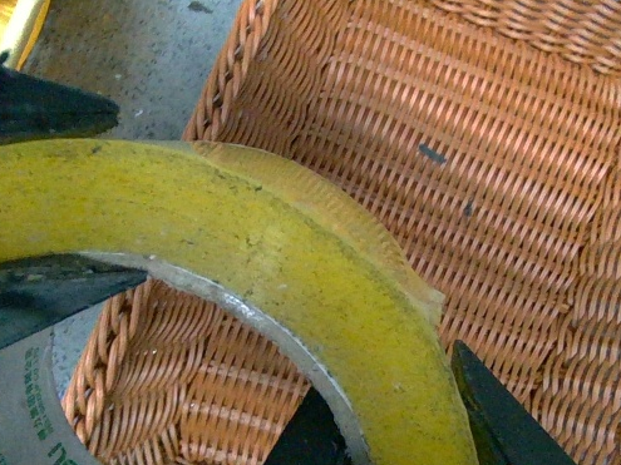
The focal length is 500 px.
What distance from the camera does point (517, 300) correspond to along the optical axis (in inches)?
10.09

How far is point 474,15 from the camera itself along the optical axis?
0.272 meters

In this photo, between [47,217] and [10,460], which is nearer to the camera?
[47,217]

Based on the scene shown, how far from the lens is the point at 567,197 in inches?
10.41

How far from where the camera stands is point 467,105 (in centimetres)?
26.7

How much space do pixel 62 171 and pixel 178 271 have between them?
0.019 metres

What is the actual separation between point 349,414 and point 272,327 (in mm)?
16

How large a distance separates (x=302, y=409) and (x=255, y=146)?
7.04 inches

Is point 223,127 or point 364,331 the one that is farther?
point 223,127

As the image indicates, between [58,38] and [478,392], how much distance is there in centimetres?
29.2

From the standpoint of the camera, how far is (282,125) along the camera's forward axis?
25.2cm

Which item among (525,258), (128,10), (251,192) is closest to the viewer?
(251,192)

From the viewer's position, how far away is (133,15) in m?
0.284

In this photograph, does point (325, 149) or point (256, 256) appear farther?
point (325, 149)

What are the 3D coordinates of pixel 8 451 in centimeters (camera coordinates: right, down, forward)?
(-6.0, 4.4, 10.2)

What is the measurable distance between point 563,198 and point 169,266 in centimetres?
25.4

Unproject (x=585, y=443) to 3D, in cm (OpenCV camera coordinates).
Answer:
(13.0, 10.0, 22.4)

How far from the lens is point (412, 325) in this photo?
2.55 inches

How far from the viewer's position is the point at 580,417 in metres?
0.229

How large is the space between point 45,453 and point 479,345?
0.668 feet

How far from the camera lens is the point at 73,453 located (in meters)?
0.115

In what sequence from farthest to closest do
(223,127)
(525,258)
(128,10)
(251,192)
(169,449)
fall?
(128,10) → (525,258) → (169,449) → (223,127) → (251,192)

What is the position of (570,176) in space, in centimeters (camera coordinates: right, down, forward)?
(14.2, -3.1, 26.4)
